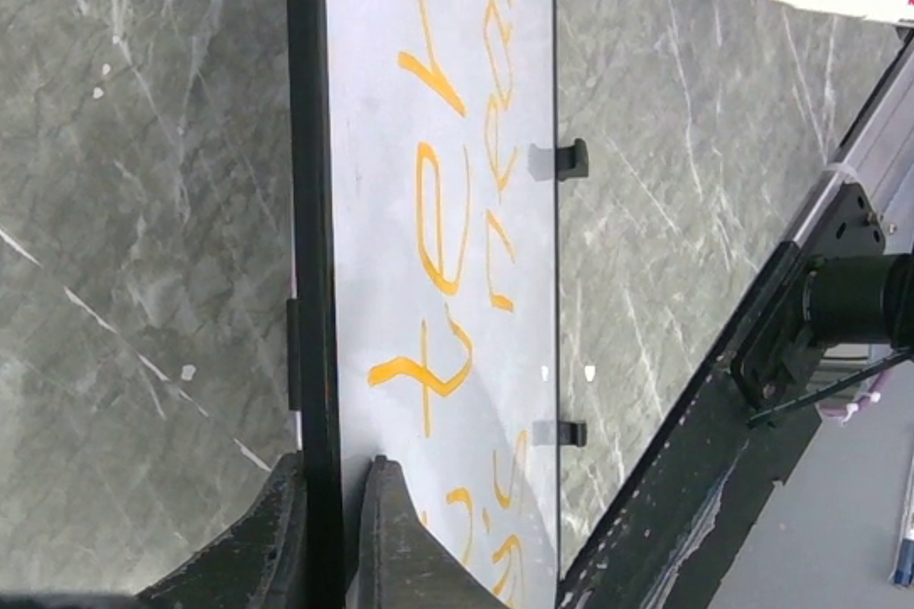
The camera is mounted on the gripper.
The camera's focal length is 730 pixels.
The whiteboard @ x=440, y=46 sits 0.10 metres from the gripper's fingertips.
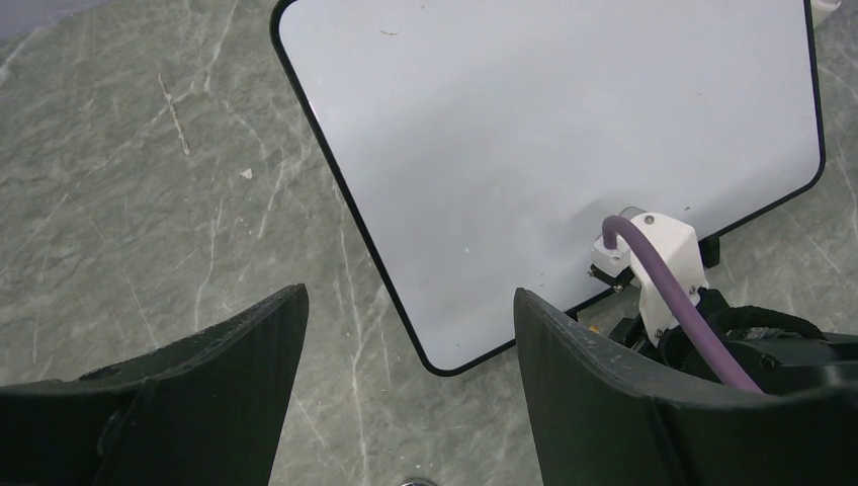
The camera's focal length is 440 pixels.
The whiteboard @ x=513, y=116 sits 0.22 metres from the gripper's fingertips.
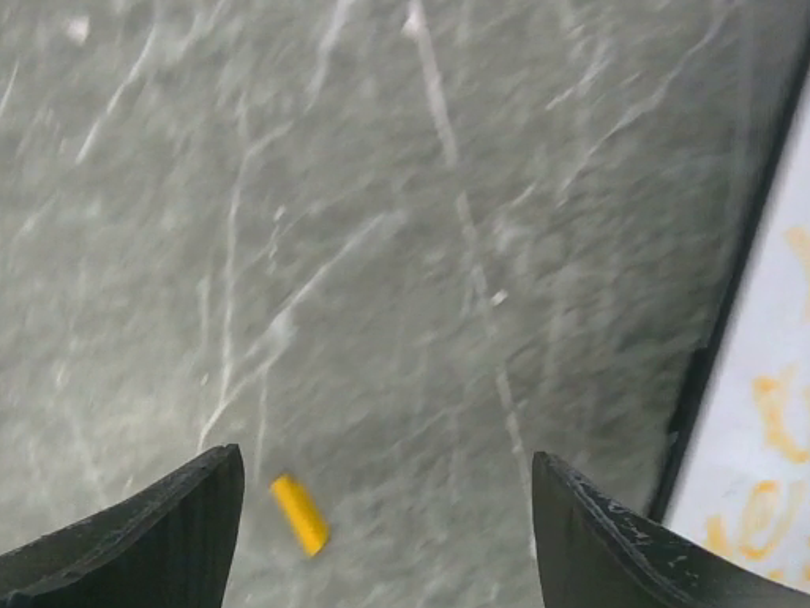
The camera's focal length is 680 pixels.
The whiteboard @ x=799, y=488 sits 0.19 metres from the gripper's fingertips.
